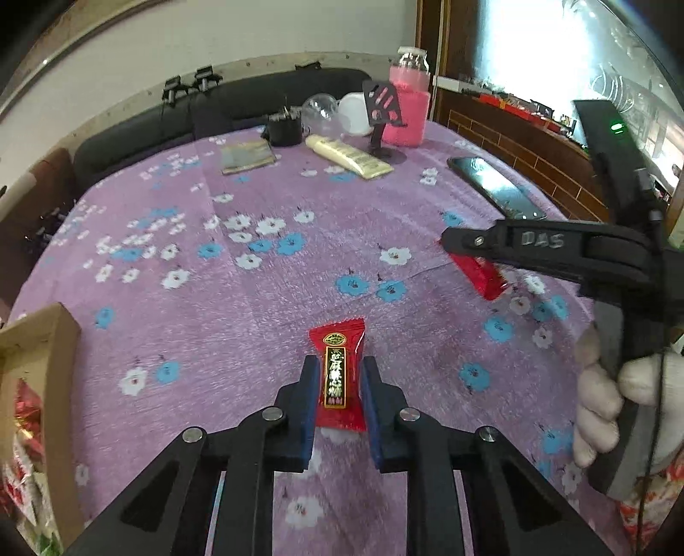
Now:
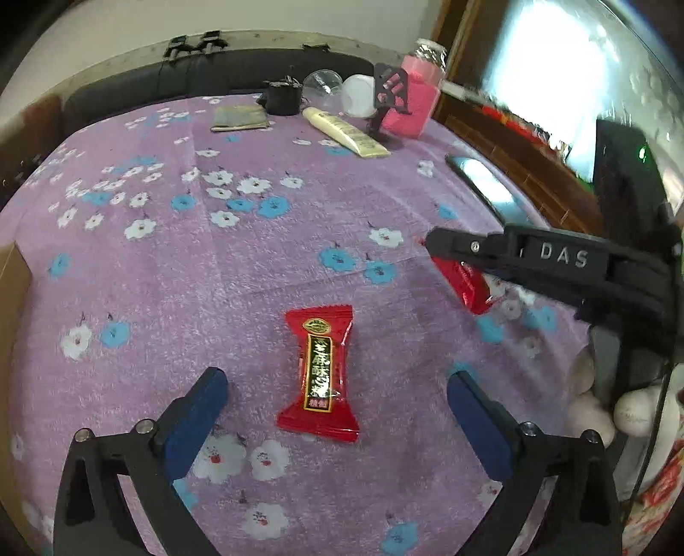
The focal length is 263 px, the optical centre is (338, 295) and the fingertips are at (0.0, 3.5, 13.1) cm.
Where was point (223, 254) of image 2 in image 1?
[252, 294]
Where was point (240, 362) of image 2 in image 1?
[277, 383]
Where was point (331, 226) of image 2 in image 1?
[344, 254]
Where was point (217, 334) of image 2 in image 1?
[256, 363]
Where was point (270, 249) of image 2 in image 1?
[292, 283]
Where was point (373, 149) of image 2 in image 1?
[376, 168]
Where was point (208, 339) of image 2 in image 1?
[248, 368]
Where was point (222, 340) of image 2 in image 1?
[261, 367]
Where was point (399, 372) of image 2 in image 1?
[413, 378]
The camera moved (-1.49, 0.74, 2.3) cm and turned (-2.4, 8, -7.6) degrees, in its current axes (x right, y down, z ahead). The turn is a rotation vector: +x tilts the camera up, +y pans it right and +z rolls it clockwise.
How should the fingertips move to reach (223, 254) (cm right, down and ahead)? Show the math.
In image 1: (252, 294)
Lens distortion: too large to triangulate
Depth ≈ 15.3 cm
Right of the camera ≈ -7.2 cm
Down from the camera ≈ -2.6 cm
Offset = (right, down, depth) - fingertips = (-7.2, -2.6, 15.3) - (0.0, 3.5, 13.1) = (-7.2, -6.1, 2.2) cm
Between the fingers? no
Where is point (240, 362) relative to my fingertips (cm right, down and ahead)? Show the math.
In image 1: (277, 383)
Lens distortion: too large to triangulate
Depth ≈ 11.8 cm
Right of the camera ≈ -4.7 cm
Down from the camera ≈ 3.2 cm
Offset = (right, down, depth) - fingertips = (-4.7, 3.2, 11.8) - (0.0, 3.5, 13.1) = (-4.7, -0.3, -1.3) cm
Between the fingers? maybe
